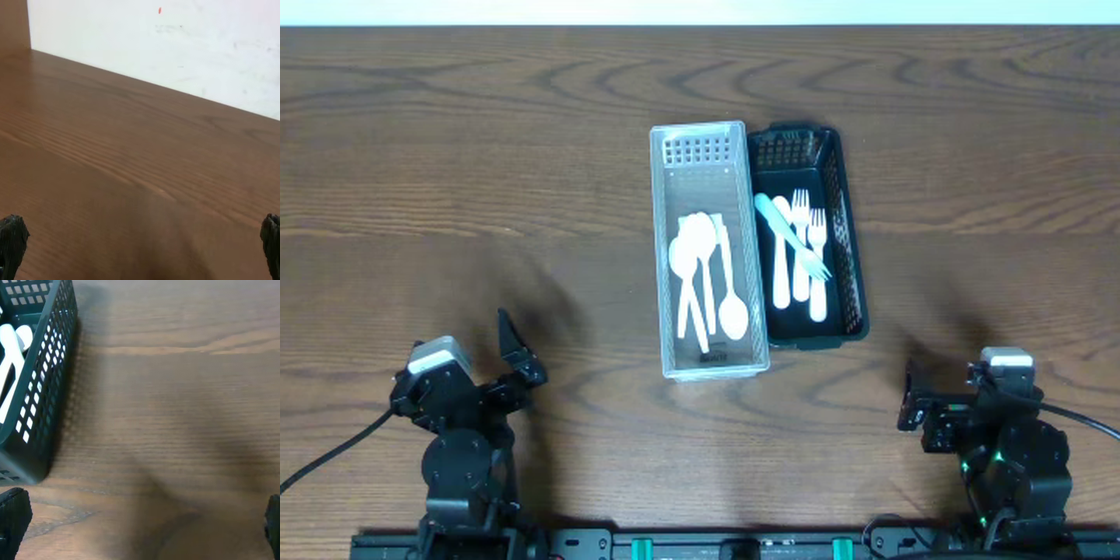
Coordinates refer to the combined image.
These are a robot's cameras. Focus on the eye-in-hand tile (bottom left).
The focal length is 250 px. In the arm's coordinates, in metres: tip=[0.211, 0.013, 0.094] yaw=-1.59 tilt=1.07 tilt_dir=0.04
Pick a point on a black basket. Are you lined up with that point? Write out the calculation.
Black basket: pixel (46, 397)
Going straight down, the gripper lands at: (162, 556)
Gap right in the image ≈ -0.092 m
Gap up in the image ≈ 0.115 m
Image right, in the arm's axes = (cos(yaw), sin(yaw)) = (cos(-1.59), sin(-1.59)) = (-0.019, -1.000)
Image up, in the arm's axes = (-sin(yaw), cos(yaw)) = (1.000, -0.019)
Move = gap right × image right + gap up × image up = -0.092 × (-0.019, -1.000) + 0.115 × (1.000, -0.019) = (0.117, 0.090) m
New position = tip + move = (0.211, 0.013) + (0.117, 0.090) = (0.328, 0.103) m
Distance to move = √(0.117² + 0.090²) = 0.148 m
Lined up (within 0.02 m)? 0.148 ≥ 0.02, so no
